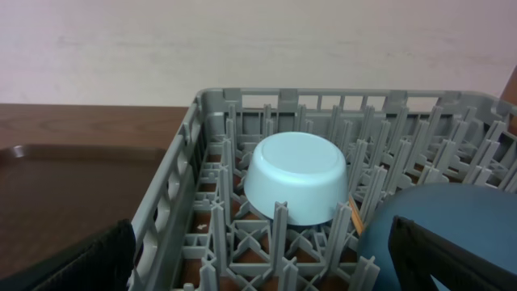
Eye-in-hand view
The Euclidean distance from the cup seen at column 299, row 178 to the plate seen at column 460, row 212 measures thirteen centimetres.
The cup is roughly ten centimetres across.
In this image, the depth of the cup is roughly twenty-four centimetres.
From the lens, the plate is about twenty-one centimetres away.
